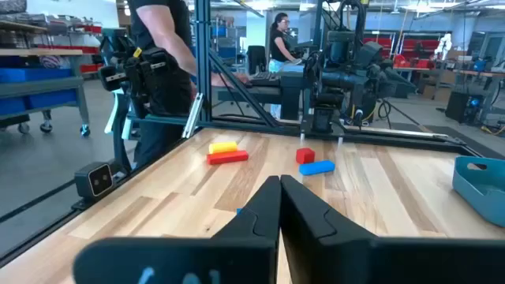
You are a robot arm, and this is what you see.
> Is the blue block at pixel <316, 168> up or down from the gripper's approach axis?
Down
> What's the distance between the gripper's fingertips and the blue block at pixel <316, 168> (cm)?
About 44.3 cm
